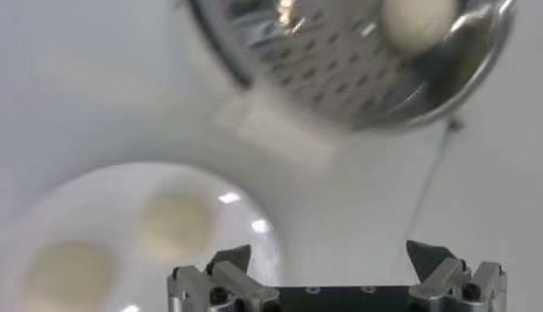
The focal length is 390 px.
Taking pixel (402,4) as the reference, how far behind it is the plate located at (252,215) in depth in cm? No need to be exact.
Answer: Roughly 14cm.
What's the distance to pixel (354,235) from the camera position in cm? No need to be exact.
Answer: Roughly 54cm.
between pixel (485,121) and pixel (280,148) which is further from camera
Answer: Pixel (485,121).
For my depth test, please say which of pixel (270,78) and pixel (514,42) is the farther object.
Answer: Pixel (514,42).
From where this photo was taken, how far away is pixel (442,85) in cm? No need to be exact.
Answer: Roughly 34cm.
